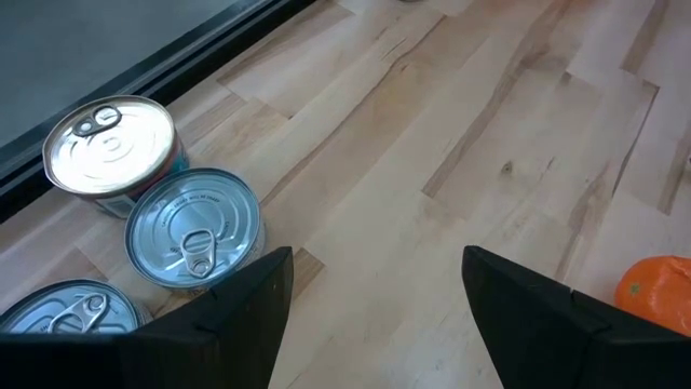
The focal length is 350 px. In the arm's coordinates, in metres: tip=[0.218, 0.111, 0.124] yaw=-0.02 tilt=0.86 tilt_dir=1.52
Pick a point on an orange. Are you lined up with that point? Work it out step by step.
Orange: at (653, 287)
Going straight down, the gripper lands at: (356, 329)
Error right in the image ≈ 0.180 m
Error up in the image ≈ 0.019 m
Image right, in the arm's axes = (cos(yaw), sin(yaw)) = (cos(-0.02), sin(-0.02)) = (1.000, -0.020)
Image up, in the arm's axes = (-sin(yaw), cos(yaw)) = (0.020, 1.000)
Move = error right × image right + error up × image up = 0.180 × (1.000, -0.020) + 0.019 × (0.020, 1.000) = (0.180, 0.015) m
Target = tip + move = (0.218, 0.111) + (0.180, 0.015) = (0.398, 0.126) m
Length of the move = √(0.180² + 0.015²) = 0.181 m
Lined up (within 0.02 m)? 0.181 ≥ 0.02, so no
